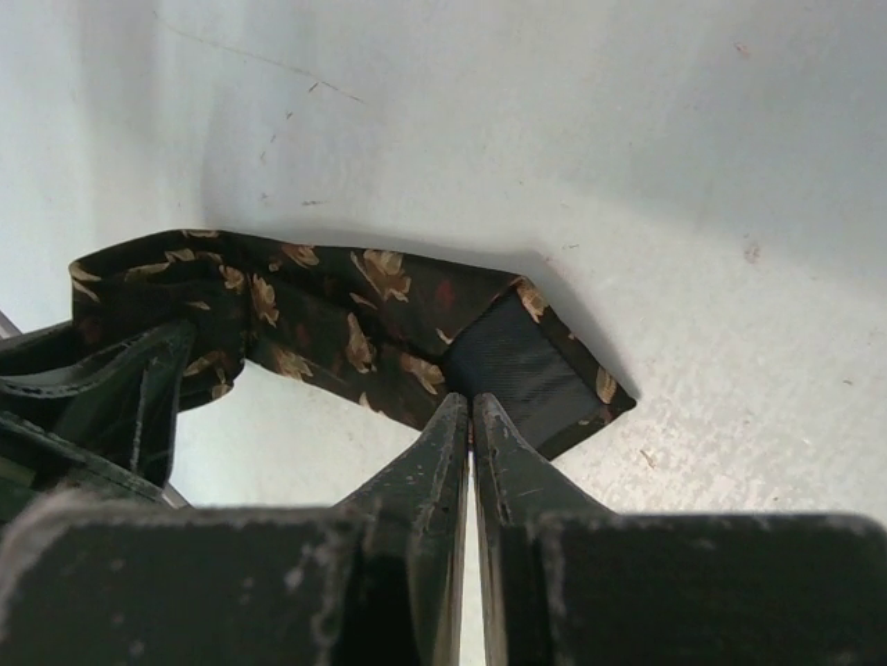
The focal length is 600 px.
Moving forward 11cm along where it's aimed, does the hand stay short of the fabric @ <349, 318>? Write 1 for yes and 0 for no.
0
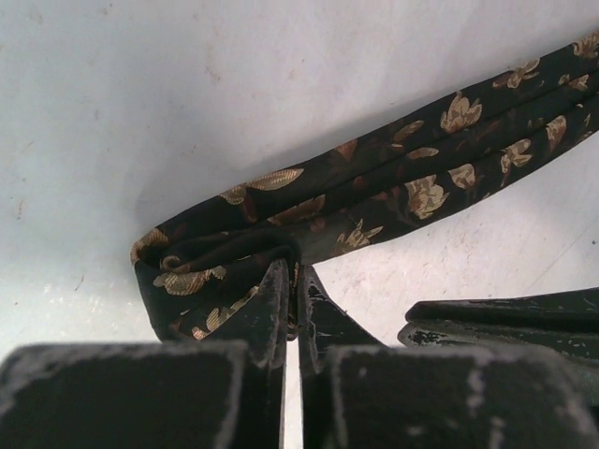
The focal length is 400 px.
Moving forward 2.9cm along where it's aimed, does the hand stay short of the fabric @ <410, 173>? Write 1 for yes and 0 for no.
1
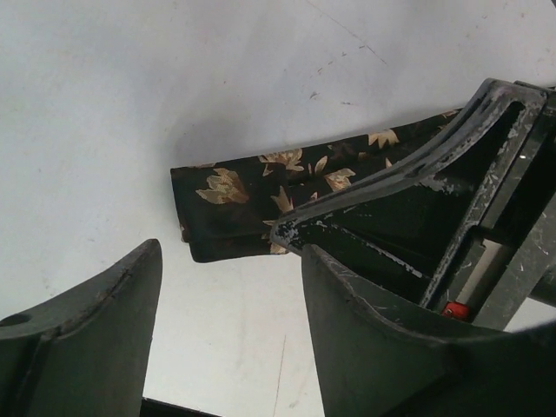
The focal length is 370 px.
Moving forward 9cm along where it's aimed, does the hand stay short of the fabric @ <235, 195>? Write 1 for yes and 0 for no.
0
